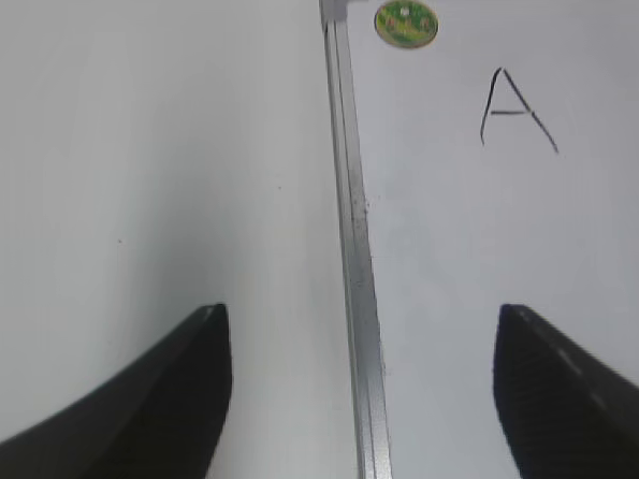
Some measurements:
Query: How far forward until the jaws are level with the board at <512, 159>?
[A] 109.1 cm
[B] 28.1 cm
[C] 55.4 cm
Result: [B] 28.1 cm
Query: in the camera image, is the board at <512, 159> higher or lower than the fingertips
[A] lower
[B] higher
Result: [B] higher
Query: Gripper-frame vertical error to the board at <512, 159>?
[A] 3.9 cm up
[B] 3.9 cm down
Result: [B] 3.9 cm down
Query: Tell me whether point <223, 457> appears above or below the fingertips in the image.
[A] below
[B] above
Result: [A] below
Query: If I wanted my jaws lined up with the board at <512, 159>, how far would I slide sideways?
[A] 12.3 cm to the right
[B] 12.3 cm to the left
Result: [A] 12.3 cm to the right
